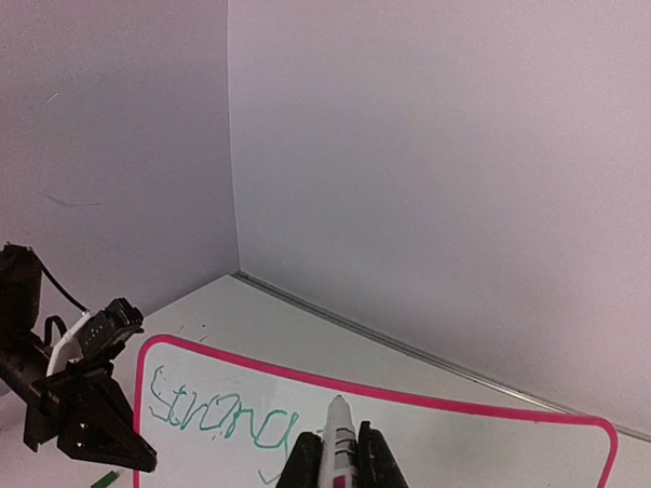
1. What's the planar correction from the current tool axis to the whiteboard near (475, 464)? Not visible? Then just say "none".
right 9.1 cm, down 13.2 cm
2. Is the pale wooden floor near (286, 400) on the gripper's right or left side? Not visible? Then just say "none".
none
